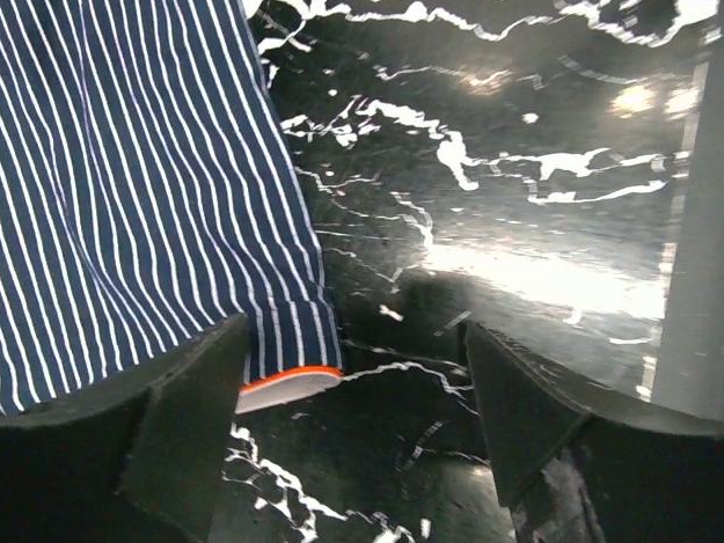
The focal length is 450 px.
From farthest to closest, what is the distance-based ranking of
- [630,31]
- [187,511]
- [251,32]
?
[251,32]
[630,31]
[187,511]

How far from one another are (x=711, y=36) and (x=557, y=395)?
15.0 centimetres

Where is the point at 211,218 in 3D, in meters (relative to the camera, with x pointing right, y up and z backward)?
(-0.060, 0.021, -0.179)

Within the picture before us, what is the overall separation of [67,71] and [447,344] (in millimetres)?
196

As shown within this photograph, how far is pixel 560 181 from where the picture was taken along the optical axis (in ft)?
0.522

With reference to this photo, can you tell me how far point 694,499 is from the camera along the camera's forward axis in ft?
0.158

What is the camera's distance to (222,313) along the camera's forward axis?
0.575ft

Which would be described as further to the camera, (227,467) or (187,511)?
(227,467)

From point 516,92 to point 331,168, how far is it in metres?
0.073

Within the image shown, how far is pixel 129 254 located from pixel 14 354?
0.068 m

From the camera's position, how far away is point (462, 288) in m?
0.163

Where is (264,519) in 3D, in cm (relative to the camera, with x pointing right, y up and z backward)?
(-3.7, -9.4, -16.9)

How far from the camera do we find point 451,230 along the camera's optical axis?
0.164 metres

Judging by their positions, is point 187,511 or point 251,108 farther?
point 251,108

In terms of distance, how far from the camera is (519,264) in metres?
0.160

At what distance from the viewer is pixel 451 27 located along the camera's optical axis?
0.554 feet

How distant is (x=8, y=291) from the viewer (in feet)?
0.632

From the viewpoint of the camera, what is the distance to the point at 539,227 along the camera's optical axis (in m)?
0.159

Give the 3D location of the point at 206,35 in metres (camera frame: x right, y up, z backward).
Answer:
(-0.063, 0.096, -0.184)

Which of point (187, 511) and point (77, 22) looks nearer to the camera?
point (187, 511)

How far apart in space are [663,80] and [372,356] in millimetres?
141

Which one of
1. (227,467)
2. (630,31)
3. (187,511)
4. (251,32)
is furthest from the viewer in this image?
(251,32)
